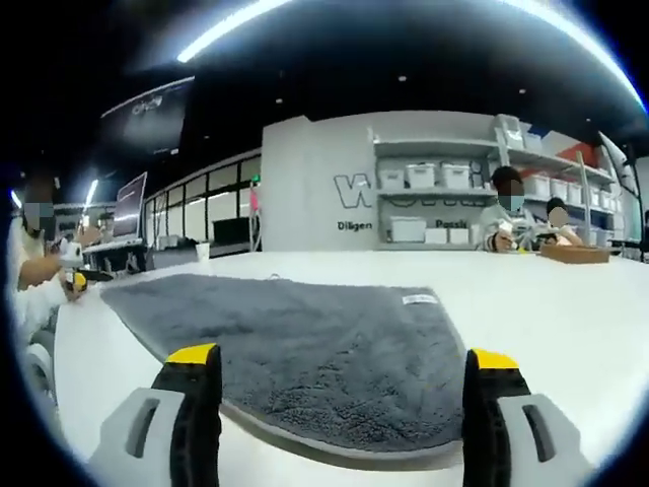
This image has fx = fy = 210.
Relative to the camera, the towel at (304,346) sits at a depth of 0.20 metres.
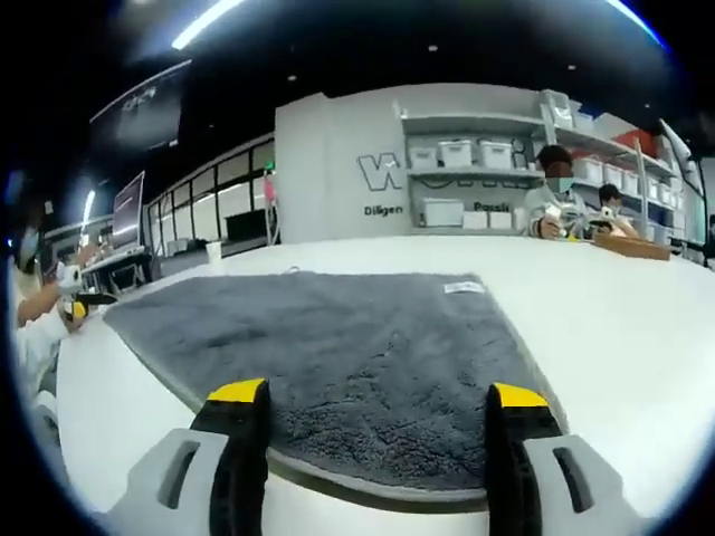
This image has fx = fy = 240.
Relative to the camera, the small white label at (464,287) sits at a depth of 0.31 metres.
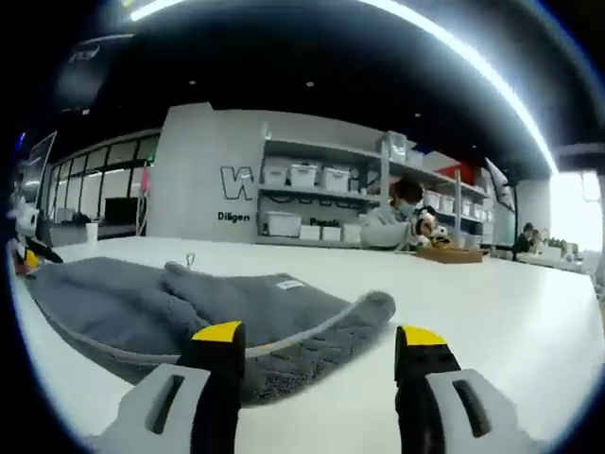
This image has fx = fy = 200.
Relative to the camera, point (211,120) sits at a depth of 2.34 metres.
